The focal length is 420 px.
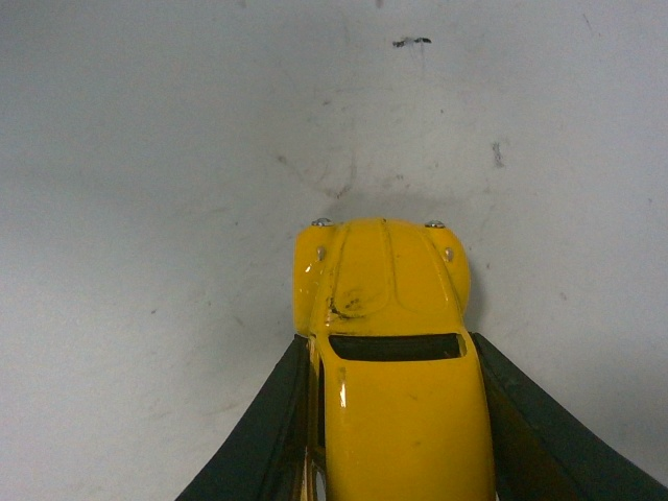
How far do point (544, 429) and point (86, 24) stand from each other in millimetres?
186

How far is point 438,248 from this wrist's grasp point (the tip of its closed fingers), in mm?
30

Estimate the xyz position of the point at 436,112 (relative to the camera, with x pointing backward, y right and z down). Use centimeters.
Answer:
(-14.4, 3.6, -5.0)

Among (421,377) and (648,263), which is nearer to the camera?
(421,377)

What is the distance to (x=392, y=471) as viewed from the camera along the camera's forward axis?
0.07 metres

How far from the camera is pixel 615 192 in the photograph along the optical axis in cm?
13.8

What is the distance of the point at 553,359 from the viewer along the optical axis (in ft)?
0.40

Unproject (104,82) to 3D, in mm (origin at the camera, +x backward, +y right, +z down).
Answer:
(-141, -79, -59)

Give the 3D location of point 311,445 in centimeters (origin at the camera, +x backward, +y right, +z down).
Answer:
(-8.6, -0.5, 4.0)

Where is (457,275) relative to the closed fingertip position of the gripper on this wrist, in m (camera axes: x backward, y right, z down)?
(-0.002, 0.023, -0.018)

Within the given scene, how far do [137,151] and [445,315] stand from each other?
4.28 inches

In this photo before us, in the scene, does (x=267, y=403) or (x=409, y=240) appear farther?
(x=409, y=240)

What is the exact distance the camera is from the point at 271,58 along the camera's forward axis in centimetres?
14.7

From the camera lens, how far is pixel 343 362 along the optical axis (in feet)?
0.27

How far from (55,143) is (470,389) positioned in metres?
0.14

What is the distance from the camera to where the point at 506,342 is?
0.12 meters

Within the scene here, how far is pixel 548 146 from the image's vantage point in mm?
142

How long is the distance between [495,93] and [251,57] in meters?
0.09

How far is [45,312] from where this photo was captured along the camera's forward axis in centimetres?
11.8

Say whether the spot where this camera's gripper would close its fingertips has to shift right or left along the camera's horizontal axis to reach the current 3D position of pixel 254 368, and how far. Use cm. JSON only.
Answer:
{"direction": "left", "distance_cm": 3.0}

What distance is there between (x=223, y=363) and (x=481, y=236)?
8.7cm

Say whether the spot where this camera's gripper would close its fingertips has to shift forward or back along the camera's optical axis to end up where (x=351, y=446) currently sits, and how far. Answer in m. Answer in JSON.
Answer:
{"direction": "back", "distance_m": 0.025}

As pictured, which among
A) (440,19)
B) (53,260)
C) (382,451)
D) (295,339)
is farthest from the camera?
(440,19)

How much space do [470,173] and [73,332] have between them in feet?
0.43

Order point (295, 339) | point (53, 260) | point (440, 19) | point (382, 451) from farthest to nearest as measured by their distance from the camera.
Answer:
point (440, 19) > point (53, 260) > point (295, 339) > point (382, 451)

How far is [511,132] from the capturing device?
0.14m

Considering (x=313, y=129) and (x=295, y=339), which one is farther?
(x=313, y=129)
